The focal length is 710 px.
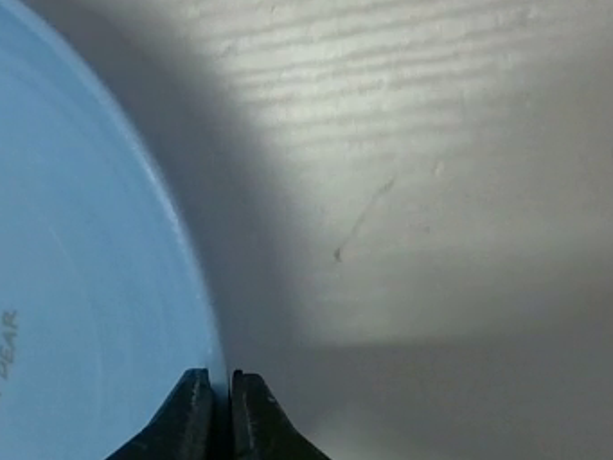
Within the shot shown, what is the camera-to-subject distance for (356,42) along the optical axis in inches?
5.69

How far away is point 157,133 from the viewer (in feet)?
0.521

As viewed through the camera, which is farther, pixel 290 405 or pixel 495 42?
pixel 290 405

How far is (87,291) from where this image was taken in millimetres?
154

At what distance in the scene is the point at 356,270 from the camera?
0.497ft

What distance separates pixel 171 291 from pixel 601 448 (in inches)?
3.59

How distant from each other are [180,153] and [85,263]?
0.106 ft

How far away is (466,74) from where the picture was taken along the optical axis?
0.140 m

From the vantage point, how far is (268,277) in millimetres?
157

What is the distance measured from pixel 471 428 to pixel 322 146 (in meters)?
0.067

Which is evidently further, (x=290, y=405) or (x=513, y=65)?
(x=290, y=405)

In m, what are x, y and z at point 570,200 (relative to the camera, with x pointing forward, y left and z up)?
(0.139, -0.049, 0.005)

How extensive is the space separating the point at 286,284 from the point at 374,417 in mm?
35

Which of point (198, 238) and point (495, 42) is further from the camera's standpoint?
point (198, 238)

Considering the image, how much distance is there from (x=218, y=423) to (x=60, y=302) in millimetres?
52

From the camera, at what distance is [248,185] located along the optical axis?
0.509 ft

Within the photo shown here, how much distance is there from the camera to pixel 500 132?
140 mm

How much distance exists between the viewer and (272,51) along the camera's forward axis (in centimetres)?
14.9

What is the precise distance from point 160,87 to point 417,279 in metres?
0.069

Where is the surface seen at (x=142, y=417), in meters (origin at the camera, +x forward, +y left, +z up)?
(0.154, 0.037, -0.042)

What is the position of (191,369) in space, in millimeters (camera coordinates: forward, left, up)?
(142, 24, -29)
